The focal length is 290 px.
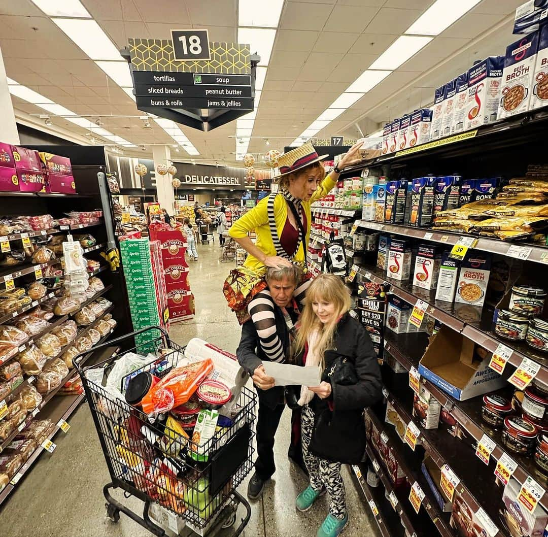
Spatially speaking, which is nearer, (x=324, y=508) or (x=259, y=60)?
(x=324, y=508)

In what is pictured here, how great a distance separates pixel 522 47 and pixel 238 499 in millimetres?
2529

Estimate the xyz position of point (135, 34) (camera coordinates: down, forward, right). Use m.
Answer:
(-3.67, 4.59, -2.17)

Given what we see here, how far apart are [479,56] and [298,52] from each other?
11.4ft

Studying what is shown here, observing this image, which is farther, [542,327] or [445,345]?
[445,345]

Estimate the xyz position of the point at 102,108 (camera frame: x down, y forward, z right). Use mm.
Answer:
(-4465, 8141, -4790)

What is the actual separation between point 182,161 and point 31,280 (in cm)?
1891

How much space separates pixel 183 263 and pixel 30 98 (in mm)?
6763

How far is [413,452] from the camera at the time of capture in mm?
1646

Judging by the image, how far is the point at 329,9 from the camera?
410cm

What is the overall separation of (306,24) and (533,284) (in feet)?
16.5

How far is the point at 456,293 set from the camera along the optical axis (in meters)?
1.45

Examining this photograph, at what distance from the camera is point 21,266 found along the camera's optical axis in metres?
2.37

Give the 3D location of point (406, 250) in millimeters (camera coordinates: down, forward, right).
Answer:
(-110, 1785, 812)

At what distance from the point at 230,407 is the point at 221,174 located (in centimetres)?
2202

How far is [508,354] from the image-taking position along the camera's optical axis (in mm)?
1006

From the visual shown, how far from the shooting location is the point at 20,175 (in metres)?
2.33

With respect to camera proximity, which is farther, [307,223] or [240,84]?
[240,84]

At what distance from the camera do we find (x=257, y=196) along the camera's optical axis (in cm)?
1797

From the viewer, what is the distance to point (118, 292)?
3627mm

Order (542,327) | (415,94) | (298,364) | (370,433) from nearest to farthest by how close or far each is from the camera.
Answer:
1. (542,327)
2. (298,364)
3. (370,433)
4. (415,94)

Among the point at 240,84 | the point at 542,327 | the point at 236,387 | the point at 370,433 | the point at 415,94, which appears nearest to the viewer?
the point at 542,327

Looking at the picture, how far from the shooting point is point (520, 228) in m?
1.05
